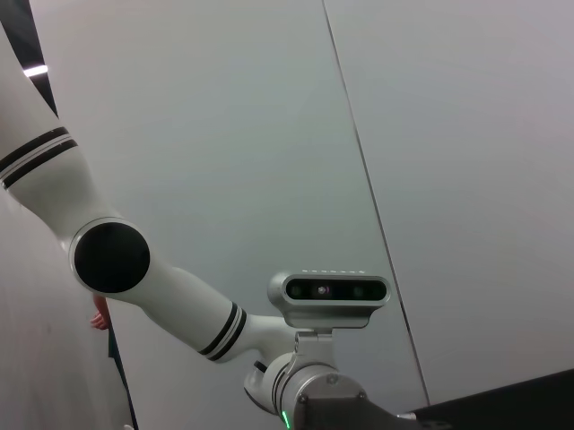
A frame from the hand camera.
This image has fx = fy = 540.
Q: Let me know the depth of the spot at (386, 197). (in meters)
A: 0.746 m.
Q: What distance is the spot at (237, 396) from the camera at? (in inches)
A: 29.7 in.
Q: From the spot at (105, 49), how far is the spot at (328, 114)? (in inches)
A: 12.9 in.
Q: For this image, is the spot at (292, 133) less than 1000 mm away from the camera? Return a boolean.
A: True
